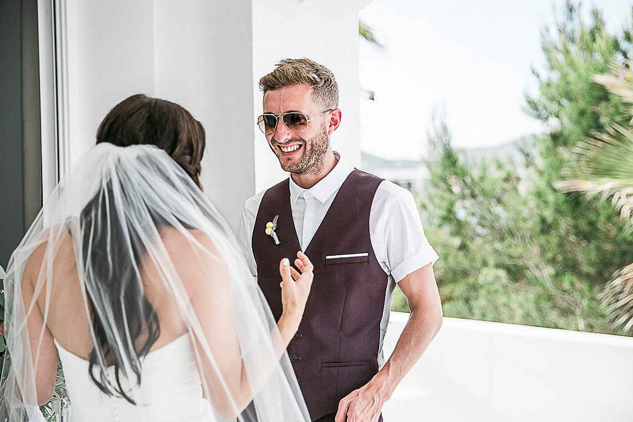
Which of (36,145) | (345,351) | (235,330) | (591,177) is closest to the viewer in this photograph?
(235,330)

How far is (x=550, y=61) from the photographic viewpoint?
7936 millimetres

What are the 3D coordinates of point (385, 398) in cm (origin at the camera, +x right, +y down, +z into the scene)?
(19, 52, 165)

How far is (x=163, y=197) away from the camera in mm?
1260

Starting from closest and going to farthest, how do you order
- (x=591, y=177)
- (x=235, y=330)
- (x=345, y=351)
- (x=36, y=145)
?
(x=235, y=330), (x=345, y=351), (x=36, y=145), (x=591, y=177)

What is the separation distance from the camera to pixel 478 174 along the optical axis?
882 centimetres

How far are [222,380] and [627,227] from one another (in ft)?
22.3

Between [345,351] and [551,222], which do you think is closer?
[345,351]

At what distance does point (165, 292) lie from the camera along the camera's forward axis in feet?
3.90

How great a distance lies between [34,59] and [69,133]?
1.14 feet

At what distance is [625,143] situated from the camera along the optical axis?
6.53m

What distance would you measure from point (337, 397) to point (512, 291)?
24.3 ft

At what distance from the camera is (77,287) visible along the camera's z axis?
1.23 meters

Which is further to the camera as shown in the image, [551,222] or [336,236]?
[551,222]

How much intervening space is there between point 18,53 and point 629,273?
18.8 ft

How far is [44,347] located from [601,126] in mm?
7289

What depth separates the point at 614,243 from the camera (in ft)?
23.5

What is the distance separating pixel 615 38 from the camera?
7.01 meters

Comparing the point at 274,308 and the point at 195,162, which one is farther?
the point at 274,308

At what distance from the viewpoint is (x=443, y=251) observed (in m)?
9.30

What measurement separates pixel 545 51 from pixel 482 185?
2.02 metres

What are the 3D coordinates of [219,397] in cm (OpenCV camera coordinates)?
(-20, 39, 125)

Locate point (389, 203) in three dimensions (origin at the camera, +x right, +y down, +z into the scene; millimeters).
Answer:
(222, -24, 1786)
